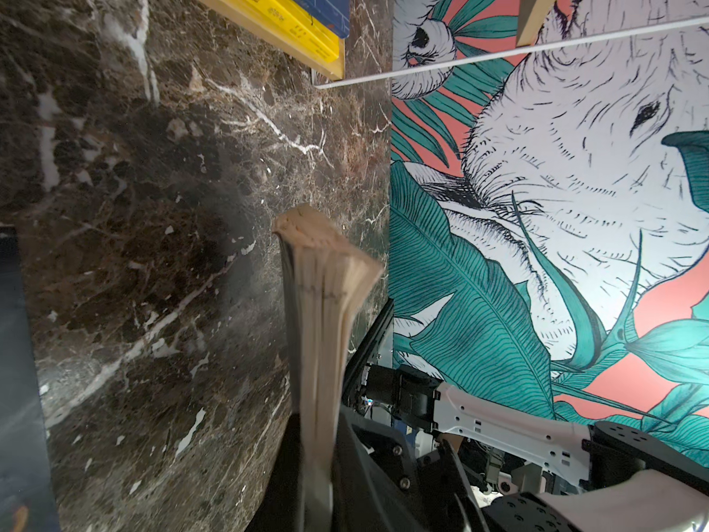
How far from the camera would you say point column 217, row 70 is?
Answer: 20.1 cm.
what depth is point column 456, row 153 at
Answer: 75.3 cm.
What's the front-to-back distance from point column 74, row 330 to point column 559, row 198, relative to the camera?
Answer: 58.4 cm.
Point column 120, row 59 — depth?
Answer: 13.8 cm.
